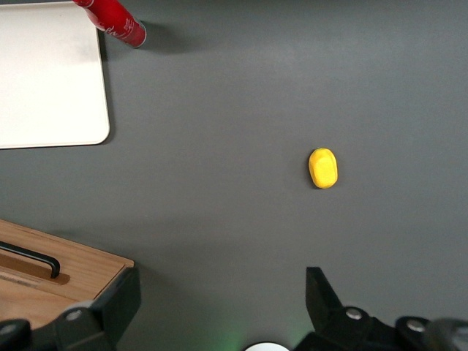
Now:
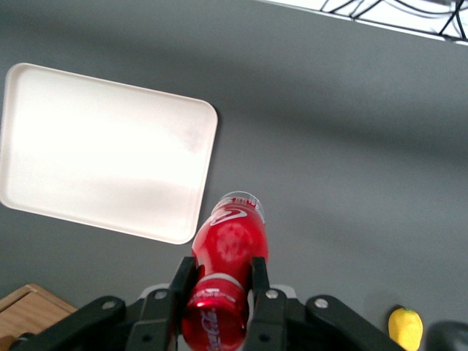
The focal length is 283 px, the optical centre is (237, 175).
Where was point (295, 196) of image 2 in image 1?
[186, 70]
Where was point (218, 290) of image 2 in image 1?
out of view
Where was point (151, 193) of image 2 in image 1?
[58, 103]
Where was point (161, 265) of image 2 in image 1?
[88, 168]
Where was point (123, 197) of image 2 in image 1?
[36, 113]
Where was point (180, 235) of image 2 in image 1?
[96, 136]
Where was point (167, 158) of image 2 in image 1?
[61, 66]
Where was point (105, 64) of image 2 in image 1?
out of view
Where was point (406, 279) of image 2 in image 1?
[313, 123]
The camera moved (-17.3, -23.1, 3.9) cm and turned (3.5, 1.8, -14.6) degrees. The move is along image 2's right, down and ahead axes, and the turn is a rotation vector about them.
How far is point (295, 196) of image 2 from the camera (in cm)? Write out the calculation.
Match in image 1: (186, 70)
Lens distortion: small
Corrected for the turn = (186, 70) rotated by (-3.5, -1.8, 14.6) degrees = (204, 78)
Shift in y = 78 − 196 = -118 px
Pixels from centre = 78 − 175 = -97 px
Depth = (focal length × move down − pixels from centre × move ahead) ÷ shift = (283 × (-23.1) − (-97) × 3.9) ÷ (-118) = (-6537.3 − (-378.3)) ÷ (-118) = -6159 ÷ (-118) = 52.2 cm
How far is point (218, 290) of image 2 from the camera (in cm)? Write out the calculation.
Match in image 1: out of view, so can't triangulate
Depth by eye ≈ 11.4 cm
